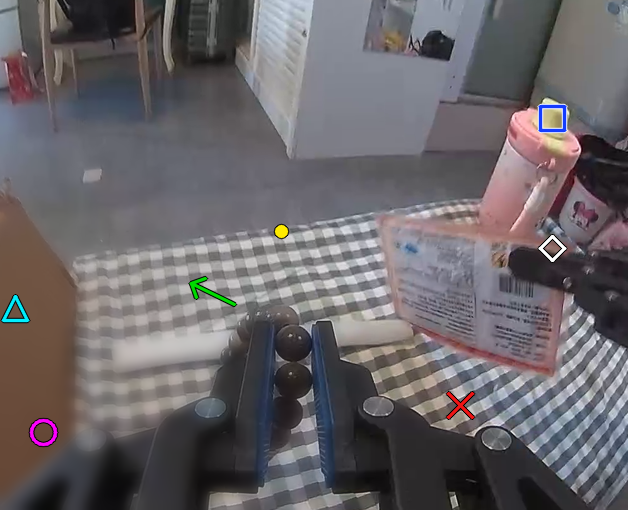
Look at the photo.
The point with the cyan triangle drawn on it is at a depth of 17.6 centimetres.
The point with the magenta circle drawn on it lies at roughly 16.3 centimetres from the camera.
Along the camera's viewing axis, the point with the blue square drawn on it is 31.8 centimetres out.
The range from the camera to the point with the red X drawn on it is 26.8 centimetres.
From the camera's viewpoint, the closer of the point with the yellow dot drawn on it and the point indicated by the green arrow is the point indicated by the green arrow.
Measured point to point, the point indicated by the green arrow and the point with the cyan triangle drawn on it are 15.0 centimetres apart.
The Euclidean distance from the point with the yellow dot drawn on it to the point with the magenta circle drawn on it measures 26.5 centimetres.
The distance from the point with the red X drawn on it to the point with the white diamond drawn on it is 14.5 centimetres.
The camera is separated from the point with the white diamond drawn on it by 18.6 centimetres.
